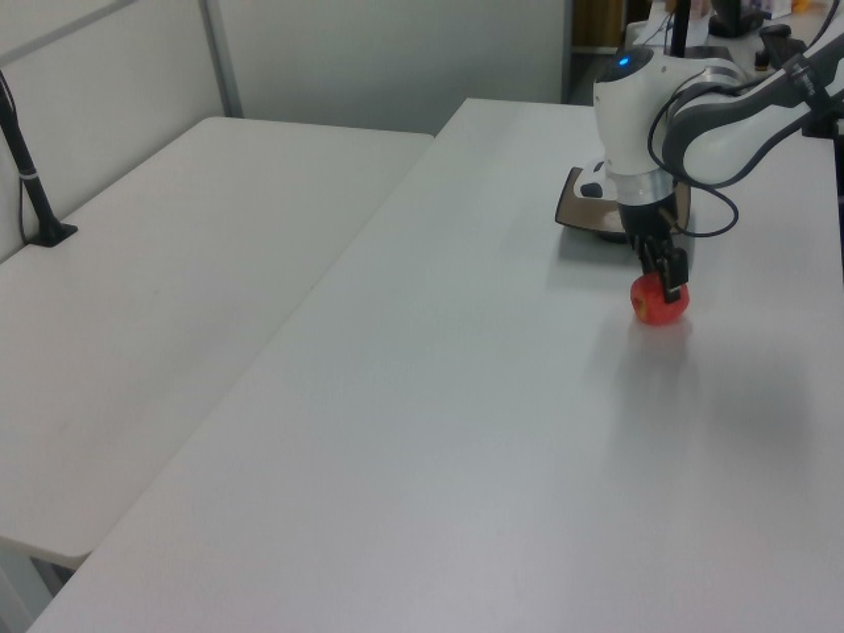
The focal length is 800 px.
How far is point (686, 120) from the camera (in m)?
0.876
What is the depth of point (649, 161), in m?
0.987
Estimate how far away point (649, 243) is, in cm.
109.1
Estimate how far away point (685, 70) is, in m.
0.932
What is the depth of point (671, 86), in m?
0.941
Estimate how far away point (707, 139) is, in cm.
86.1
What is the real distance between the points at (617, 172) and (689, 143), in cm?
14.5
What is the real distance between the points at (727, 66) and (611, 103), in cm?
14.0
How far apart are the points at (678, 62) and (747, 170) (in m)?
0.156
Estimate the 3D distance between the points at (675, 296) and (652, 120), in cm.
27.5
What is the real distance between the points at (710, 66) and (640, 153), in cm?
12.4
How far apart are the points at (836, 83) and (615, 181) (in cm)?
27.9
